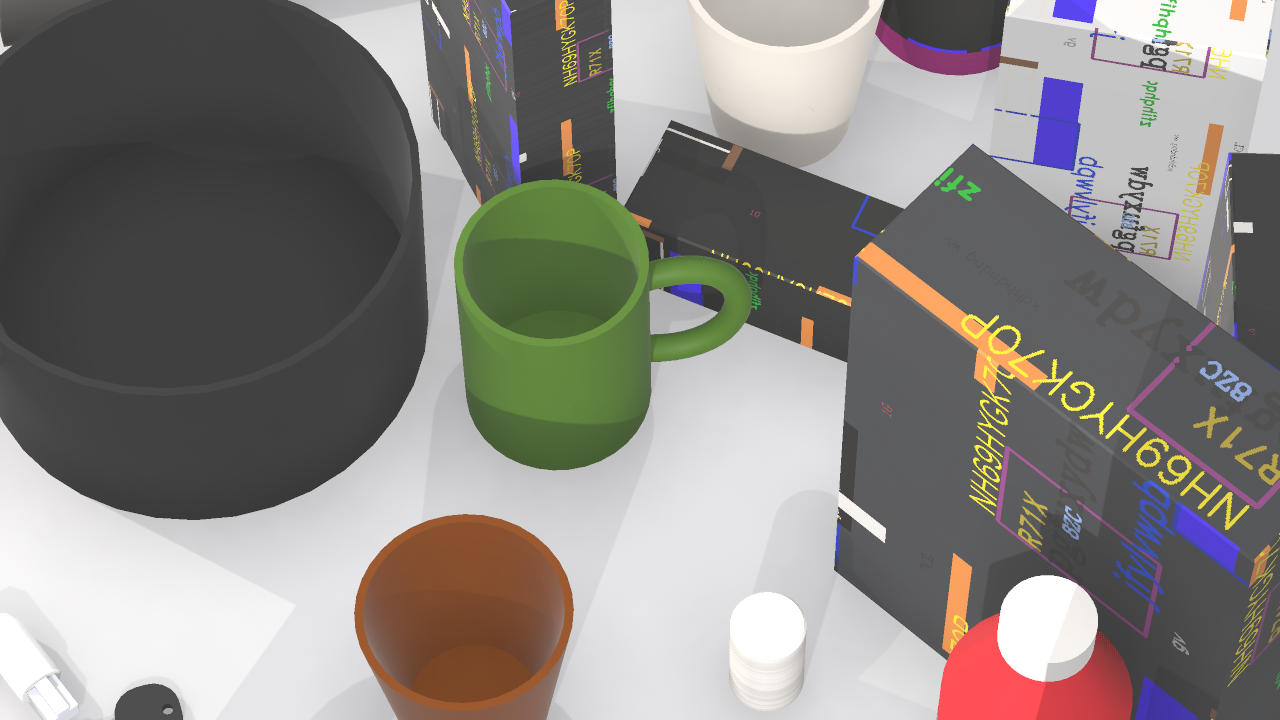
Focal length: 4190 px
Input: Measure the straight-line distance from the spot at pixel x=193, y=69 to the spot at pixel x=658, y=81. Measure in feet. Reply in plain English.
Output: Measured point to point, the spot at pixel x=193, y=69 and the spot at pixel x=658, y=81 are 0.6 ft apart.
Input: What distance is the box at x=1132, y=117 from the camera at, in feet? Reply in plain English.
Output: From the viewpoint of this photo, the box at x=1132, y=117 is 4.7 ft away.
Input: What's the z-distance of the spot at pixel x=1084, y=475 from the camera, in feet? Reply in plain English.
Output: Along the camera's viewing axis, the spot at pixel x=1084, y=475 is 4.2 ft out.
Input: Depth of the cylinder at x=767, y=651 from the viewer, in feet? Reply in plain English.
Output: The depth of the cylinder at x=767, y=651 is 4.7 ft.
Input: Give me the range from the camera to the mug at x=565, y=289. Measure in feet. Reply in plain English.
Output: The mug at x=565, y=289 appears at a camera distance of 5.0 ft.
